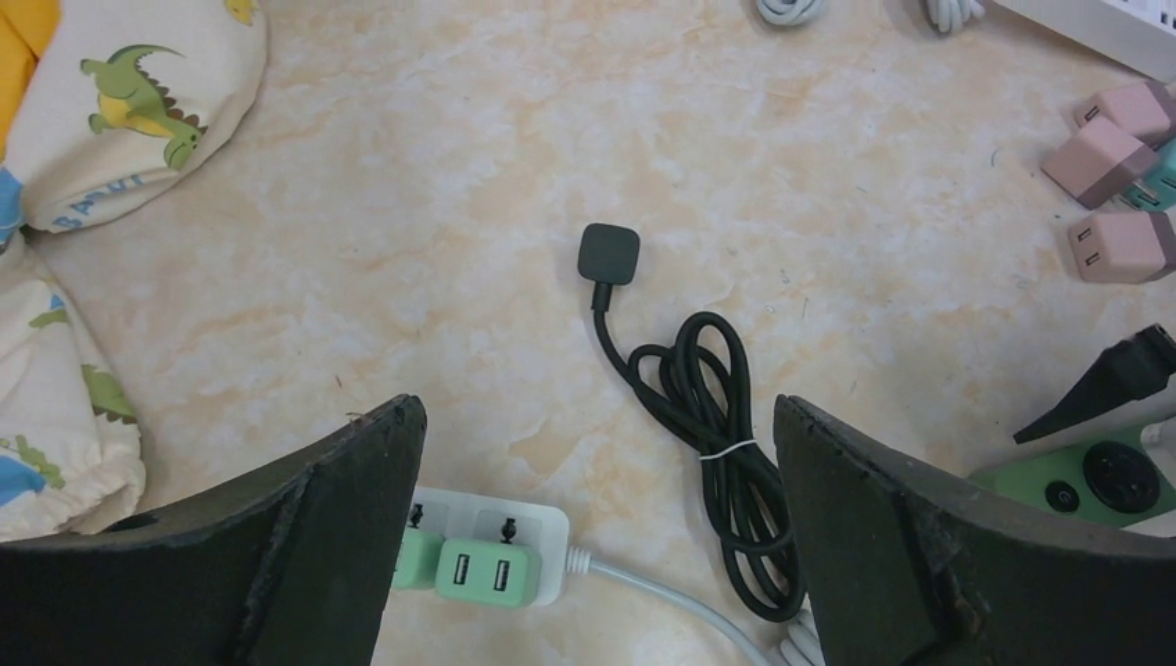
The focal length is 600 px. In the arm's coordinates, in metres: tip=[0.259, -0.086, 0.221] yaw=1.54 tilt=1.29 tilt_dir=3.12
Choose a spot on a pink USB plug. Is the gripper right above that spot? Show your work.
Pink USB plug: pixel (1121, 242)
Where the gripper would land: (612, 515)
Offset right in the image ≈ 0.317 m
Offset up in the image ≈ 0.158 m
Image right, in the arm's axes = (cos(yaw), sin(yaw)) = (cos(1.54), sin(1.54)) = (0.031, 1.000)
Image up, in the arm's axes = (-sin(yaw), cos(yaw)) = (-1.000, 0.031)
Move = offset right * image right + offset up * image up = 0.317 * (0.031, 1.000) + 0.158 * (-1.000, 0.031) = (-0.148, 0.322) m
Goal = tip + move = (0.259, -0.086) + (-0.148, 0.322) = (0.111, 0.236) m
Length of the move = sqrt((-0.148)^2 + 0.322^2) = 0.354 m
Lined up (within 0.02 m)? 0.354 >= 0.02, so no
